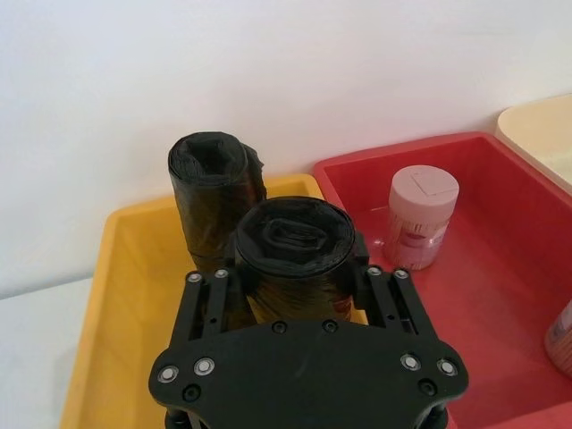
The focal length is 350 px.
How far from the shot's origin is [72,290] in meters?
0.357

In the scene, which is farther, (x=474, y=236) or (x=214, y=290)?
(x=474, y=236)

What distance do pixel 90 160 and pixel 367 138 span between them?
0.249 m

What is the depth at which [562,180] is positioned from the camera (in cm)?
29.4

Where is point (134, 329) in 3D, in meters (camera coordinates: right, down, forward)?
(-0.125, 0.094, 0.289)

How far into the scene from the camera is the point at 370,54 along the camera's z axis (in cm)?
28.6

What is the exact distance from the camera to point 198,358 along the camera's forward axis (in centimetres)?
10.6

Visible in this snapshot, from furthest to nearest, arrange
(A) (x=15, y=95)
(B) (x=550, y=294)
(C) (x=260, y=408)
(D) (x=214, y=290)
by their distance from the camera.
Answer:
(B) (x=550, y=294), (A) (x=15, y=95), (D) (x=214, y=290), (C) (x=260, y=408)

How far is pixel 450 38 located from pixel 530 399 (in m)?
0.291

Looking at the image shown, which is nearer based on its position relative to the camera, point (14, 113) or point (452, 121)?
point (14, 113)

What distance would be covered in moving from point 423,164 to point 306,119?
0.140m

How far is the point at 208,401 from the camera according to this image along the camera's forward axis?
0.093 meters

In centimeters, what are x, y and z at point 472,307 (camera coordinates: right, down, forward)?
(16.1, 7.8, 30.0)

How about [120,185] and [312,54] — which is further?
[120,185]

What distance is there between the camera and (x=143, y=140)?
0.288 metres

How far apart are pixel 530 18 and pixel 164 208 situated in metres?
0.379

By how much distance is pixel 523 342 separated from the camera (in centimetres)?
27.4

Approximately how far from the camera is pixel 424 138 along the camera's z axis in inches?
14.35

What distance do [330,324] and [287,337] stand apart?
0.015m

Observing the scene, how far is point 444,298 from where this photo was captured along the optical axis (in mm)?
307

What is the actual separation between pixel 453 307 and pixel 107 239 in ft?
0.992

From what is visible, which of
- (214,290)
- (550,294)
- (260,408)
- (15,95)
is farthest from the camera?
(550,294)

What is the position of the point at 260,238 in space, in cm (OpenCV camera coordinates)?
(-1.1, 1.0, 16.0)
